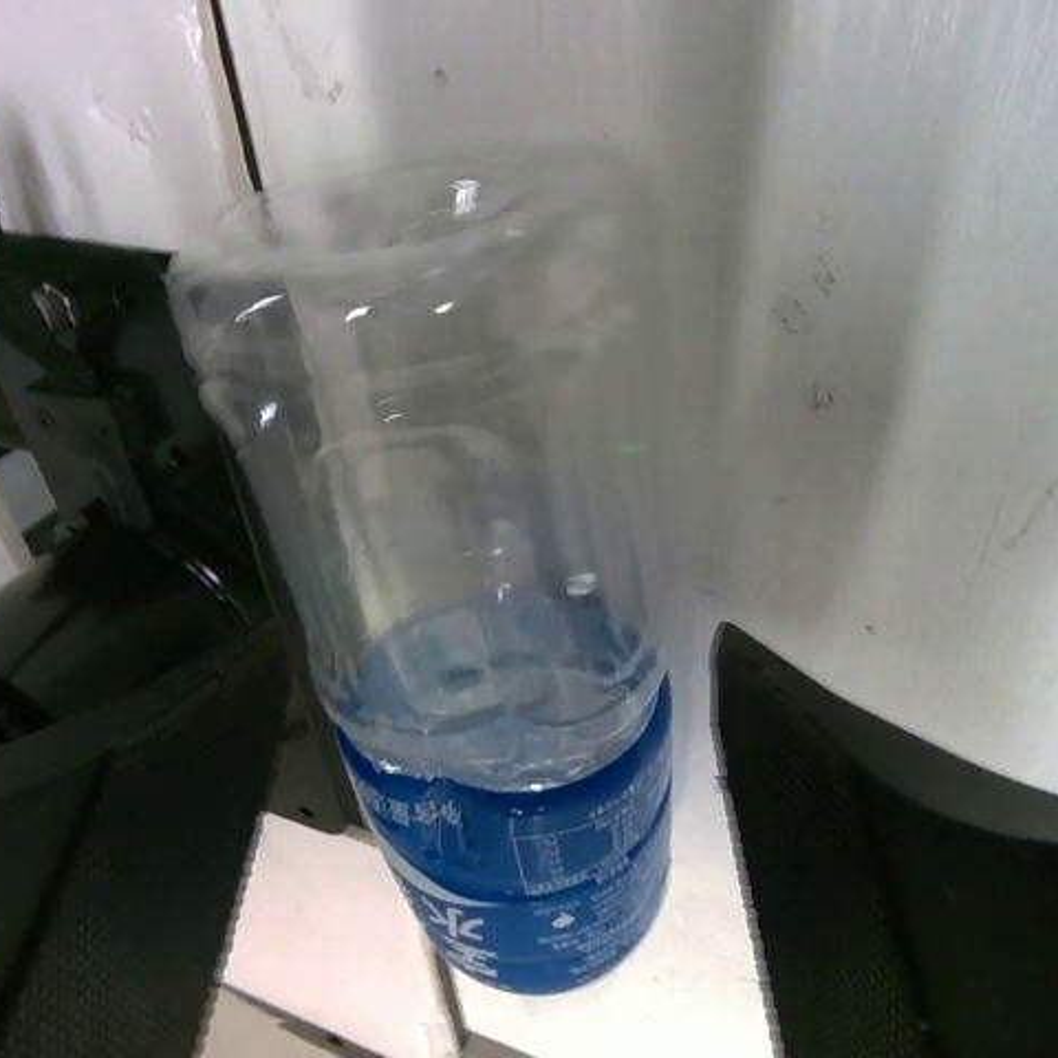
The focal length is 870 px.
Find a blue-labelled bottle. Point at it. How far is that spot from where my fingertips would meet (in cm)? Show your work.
Where the fingertips would meet: pixel (497, 638), depth ~ 14.9 cm
Blue-labelled bottle: pixel (424, 347), depth ~ 14.9 cm
Forward = object depth - fingertip depth = 14.9 - 14.9 = 0.0 cm
Right of the fingertips ~ -1.3 cm
Down from the fingertips ~ -5.0 cm
Total distance = sqrt(forward**2 + right**2 + down**2) = sqrt(0.0**2 + (-1.3)**2 + (-5.0)**2) = 5.2 cm
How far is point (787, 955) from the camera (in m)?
0.100
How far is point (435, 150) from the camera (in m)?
0.146
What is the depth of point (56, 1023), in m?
0.081
